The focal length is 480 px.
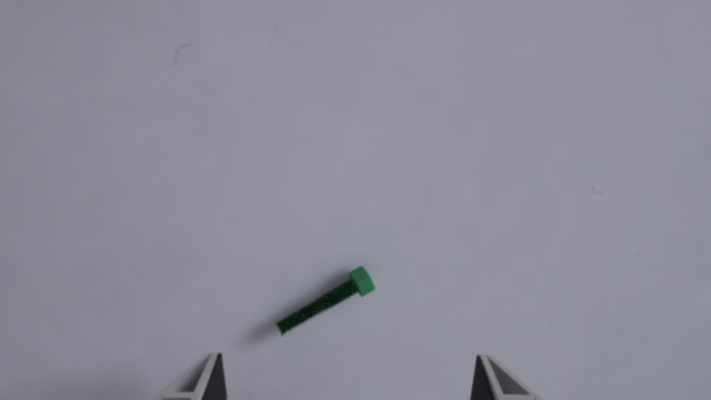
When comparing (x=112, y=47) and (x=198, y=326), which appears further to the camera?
(x=198, y=326)

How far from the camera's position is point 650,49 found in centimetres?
19.7

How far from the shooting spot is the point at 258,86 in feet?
0.481

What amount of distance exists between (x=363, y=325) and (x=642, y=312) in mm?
141

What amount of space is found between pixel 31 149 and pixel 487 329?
169 mm

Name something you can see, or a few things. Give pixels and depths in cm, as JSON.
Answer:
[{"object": "bolt", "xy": [329, 299], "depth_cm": 16.1}]

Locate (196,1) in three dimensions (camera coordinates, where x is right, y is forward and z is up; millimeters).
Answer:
(-45, 137, 57)

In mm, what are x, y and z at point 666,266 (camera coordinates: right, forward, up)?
(146, 225, -31)

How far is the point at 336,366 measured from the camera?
0.174 metres

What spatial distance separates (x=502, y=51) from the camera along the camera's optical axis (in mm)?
174

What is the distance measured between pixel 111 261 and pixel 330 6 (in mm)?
102

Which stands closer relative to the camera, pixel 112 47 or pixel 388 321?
pixel 112 47

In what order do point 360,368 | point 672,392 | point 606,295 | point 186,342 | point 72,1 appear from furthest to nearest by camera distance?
1. point 672,392
2. point 606,295
3. point 360,368
4. point 186,342
5. point 72,1

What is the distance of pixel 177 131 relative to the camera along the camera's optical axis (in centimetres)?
14.1

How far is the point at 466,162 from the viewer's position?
0.177 metres

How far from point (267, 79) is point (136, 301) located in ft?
0.259

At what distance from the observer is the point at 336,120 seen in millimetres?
157

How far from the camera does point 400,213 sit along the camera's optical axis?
0.172 meters
